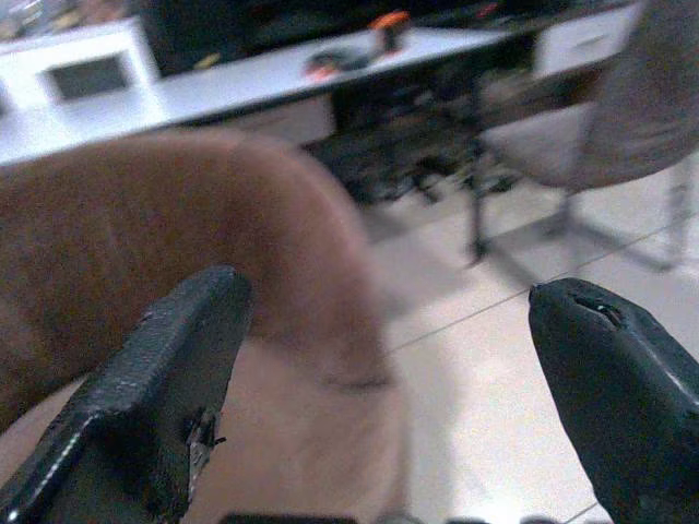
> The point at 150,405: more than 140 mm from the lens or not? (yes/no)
No
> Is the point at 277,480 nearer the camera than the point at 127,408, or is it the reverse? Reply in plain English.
Should be the point at 127,408.
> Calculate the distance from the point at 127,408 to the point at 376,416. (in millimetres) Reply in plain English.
Looks like 626 mm.
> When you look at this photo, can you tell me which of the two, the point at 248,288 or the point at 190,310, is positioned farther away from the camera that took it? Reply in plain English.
My answer is the point at 248,288.
